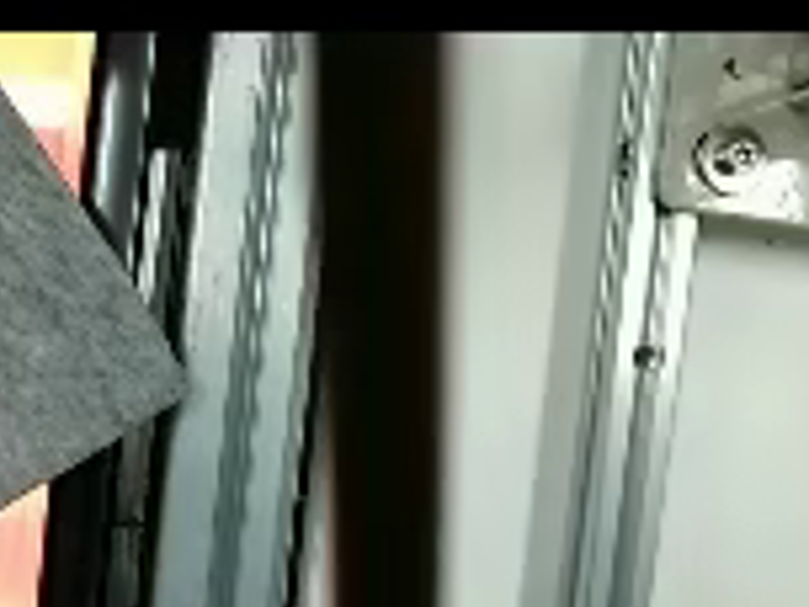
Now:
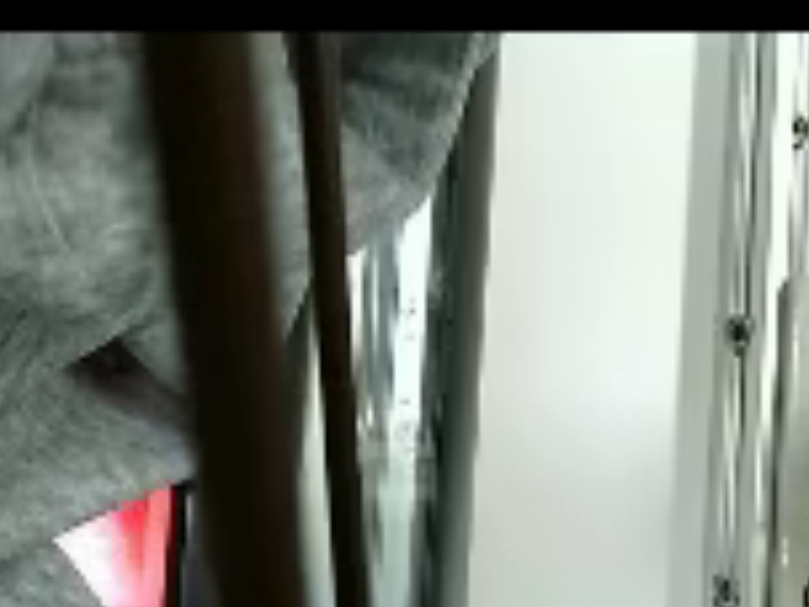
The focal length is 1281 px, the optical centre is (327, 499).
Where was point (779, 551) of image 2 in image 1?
[670, 107]
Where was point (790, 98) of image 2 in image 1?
out of view
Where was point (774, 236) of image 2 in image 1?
out of view
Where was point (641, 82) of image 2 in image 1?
out of view
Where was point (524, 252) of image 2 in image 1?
out of view
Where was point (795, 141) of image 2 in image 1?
out of view
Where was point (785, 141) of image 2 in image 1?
out of view
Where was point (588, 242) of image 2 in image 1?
out of view
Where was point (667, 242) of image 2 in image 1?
out of view
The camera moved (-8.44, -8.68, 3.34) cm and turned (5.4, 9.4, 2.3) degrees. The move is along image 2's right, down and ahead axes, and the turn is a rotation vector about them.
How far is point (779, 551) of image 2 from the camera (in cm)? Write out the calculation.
Match in image 1: (670, 107)
Lens distortion: small
With the camera's turn undone = (670, 107) rotated by (-5.4, -9.4, -2.3) degrees = (434, 236)
Shift in x = 434 - 779 = -345 px
Pixels from centre = 434 - 327 = 107 px
Depth = (focal length × move right - pixels from centre × move ahead) / shift = (1281 × (-8.44) - 107 × 3.34) / (-345) = (-10811.64 - 357.38) / (-345) = -11169.02 / (-345) = 32.4 cm
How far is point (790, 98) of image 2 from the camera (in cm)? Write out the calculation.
Match in image 1: out of view, so can't triangulate
Depth by eye ≈ 34.1 cm
